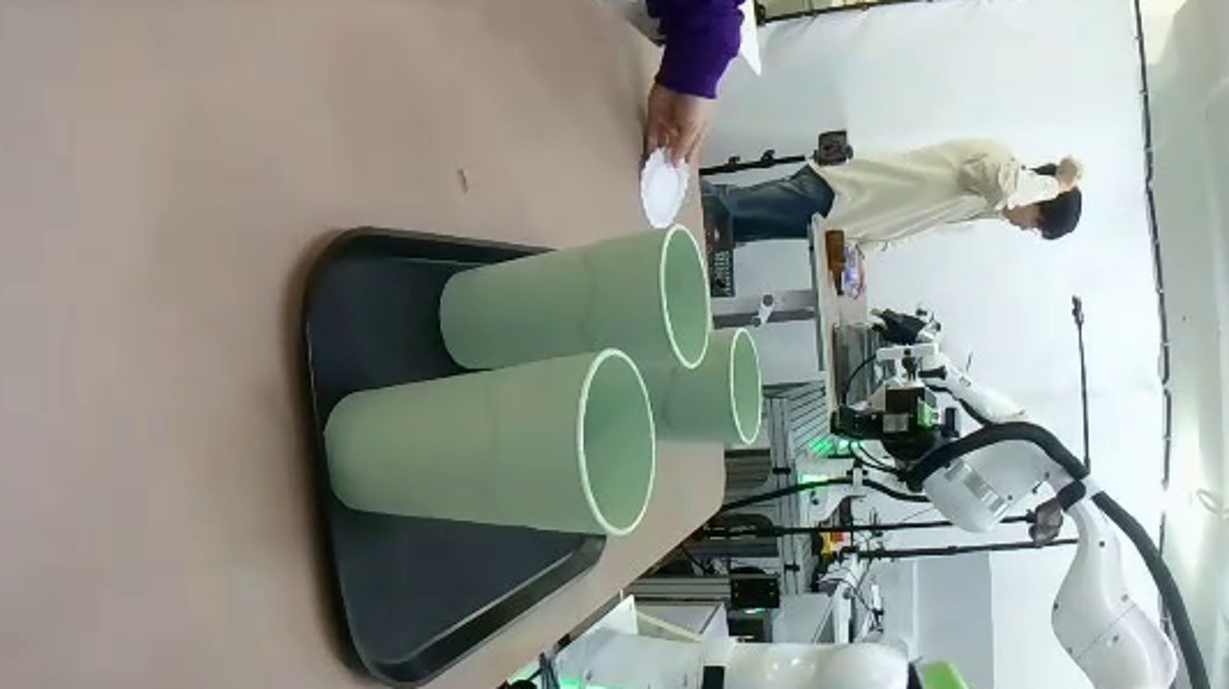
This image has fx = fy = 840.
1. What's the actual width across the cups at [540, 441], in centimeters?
~7.1 centimeters
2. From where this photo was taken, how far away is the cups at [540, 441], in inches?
~13.9 inches
